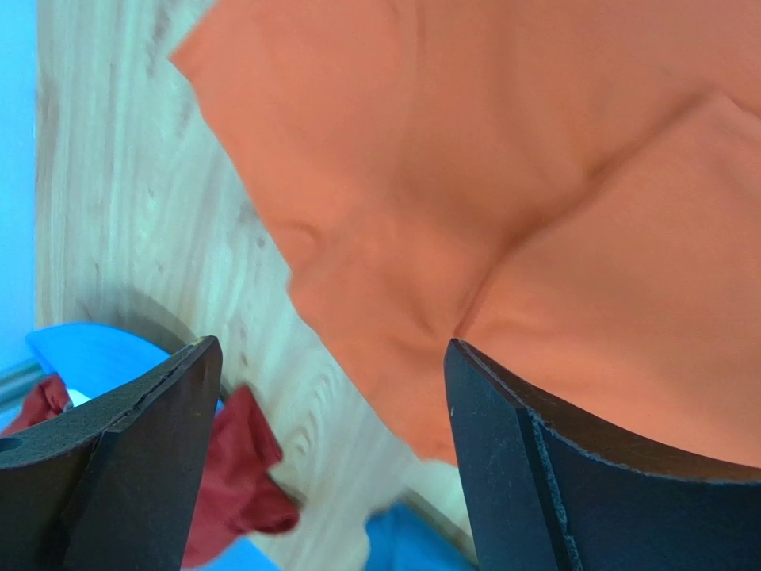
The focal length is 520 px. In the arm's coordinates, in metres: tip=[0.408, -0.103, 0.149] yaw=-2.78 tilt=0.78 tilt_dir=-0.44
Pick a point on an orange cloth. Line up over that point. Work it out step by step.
Orange cloth: pixel (537, 167)
Where the gripper would land: (491, 251)
Gap right in the image ≈ 0.017 m
Gap up in the image ≈ 0.043 m
Image right, in the arm's axes = (cos(yaw), sin(yaw)) = (cos(-2.78), sin(-2.78)) = (-0.935, -0.354)
Image up, in the arm's axes = (-sin(yaw), cos(yaw)) = (0.354, -0.935)
Move = gap right * image right + gap up * image up = 0.017 * (-0.935, -0.354) + 0.043 * (0.354, -0.935) = (-0.001, -0.046) m
Goal = tip + move = (0.408, -0.103) + (-0.001, -0.046) = (0.407, -0.149) m
Length of the move = sqrt((-0.001)^2 + (-0.046)^2) = 0.046 m
Lined up already (within 0.02 m)? 0.046 >= 0.02, so no
